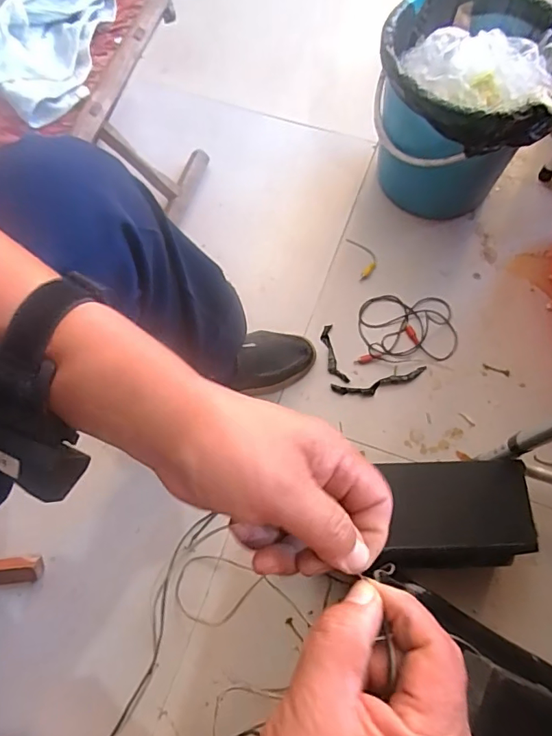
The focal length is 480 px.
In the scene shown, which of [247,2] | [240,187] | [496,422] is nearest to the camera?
[496,422]

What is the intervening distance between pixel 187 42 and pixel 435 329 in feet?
2.630

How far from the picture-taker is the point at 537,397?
0.747 m

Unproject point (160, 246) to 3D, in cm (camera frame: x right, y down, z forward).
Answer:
(-9.2, -9.7, 39.4)

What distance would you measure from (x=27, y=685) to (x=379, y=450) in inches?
23.26

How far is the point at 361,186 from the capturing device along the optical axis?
2.976ft

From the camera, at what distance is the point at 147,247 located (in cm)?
36.8

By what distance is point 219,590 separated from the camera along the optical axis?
2.209 ft

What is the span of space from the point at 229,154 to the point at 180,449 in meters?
0.906

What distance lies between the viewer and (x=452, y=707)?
6.97 inches

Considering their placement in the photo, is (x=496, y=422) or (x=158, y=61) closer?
(x=496, y=422)

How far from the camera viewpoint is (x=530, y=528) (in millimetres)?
571

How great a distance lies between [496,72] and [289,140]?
16.11 inches

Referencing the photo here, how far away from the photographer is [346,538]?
21.7cm

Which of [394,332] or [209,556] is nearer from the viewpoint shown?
[209,556]

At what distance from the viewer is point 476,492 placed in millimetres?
596

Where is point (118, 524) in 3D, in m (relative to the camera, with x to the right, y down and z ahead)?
(-0.237, 0.236, 0.712)

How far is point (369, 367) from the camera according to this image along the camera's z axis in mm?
786

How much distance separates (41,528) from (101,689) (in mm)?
238

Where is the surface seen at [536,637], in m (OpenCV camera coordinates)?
(0.355, 0.368, 0.631)

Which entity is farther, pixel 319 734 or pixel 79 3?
pixel 79 3

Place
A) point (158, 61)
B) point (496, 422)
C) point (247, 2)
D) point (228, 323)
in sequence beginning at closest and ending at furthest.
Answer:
point (228, 323)
point (496, 422)
point (158, 61)
point (247, 2)

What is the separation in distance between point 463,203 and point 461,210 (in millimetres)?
22
